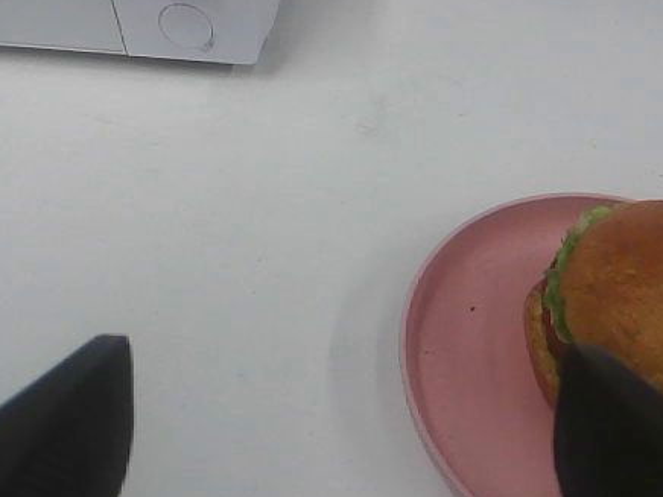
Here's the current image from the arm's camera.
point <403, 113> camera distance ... 51 cm
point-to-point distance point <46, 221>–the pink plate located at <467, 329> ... 25 cm
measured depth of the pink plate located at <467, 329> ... 40 cm
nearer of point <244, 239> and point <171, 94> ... point <244, 239>
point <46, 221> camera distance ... 45 cm
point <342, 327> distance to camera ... 40 cm
